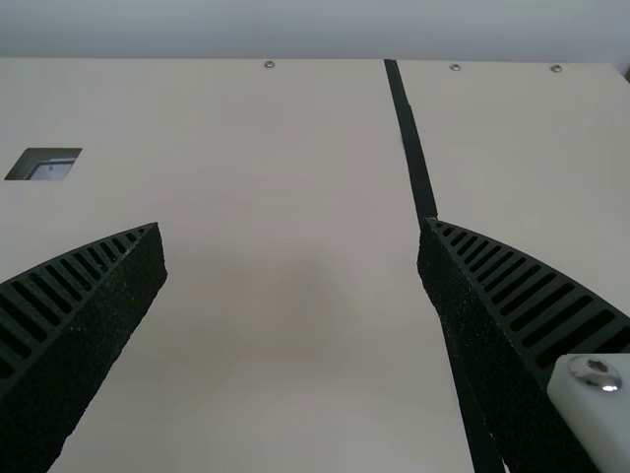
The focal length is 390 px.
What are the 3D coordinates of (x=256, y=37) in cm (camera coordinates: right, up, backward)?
(-8.8, 29.4, -57.0)

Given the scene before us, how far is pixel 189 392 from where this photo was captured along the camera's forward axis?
0.861 ft

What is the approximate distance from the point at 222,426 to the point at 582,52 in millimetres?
698

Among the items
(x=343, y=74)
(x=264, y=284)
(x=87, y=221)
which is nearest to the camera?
(x=264, y=284)

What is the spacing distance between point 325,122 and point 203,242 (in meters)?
0.206

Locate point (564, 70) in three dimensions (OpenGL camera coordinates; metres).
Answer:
(0.342, 0.228, -0.526)

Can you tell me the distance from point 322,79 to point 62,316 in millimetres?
486

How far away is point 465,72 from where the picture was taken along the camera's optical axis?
518 millimetres

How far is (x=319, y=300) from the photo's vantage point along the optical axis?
0.307 m

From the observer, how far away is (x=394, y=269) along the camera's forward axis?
324 millimetres

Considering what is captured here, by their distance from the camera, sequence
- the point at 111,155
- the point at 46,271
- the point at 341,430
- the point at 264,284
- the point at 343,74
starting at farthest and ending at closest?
the point at 343,74 > the point at 111,155 > the point at 264,284 > the point at 341,430 > the point at 46,271

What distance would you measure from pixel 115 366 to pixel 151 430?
0.055 meters

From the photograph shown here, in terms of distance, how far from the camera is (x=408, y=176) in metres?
0.393

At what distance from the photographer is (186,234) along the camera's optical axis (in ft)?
1.139

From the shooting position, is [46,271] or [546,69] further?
[546,69]

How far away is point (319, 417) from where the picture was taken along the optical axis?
25.3cm

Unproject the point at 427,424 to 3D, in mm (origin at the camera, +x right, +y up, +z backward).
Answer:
(73, -123, -251)

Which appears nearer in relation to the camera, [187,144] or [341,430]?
[341,430]

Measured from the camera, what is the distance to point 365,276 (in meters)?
0.320

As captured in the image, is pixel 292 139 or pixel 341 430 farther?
pixel 292 139

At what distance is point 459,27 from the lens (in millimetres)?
558

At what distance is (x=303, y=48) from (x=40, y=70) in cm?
36.8

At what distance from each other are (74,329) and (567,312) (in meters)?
0.098
